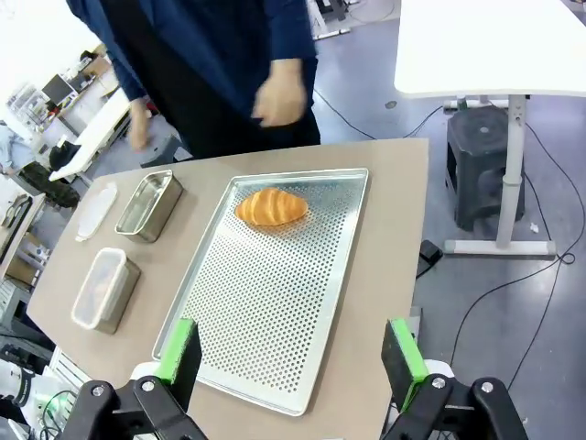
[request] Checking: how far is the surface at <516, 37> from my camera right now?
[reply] ~62.0 cm
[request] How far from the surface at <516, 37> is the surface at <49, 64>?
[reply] ~504.8 cm
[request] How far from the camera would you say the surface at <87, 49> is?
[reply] ~369.7 cm
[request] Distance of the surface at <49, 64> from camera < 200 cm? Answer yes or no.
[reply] No
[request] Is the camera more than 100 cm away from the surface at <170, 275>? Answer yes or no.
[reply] No
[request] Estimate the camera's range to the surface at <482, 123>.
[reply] ~109.6 cm
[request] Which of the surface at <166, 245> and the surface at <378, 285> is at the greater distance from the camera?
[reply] The surface at <166, 245>
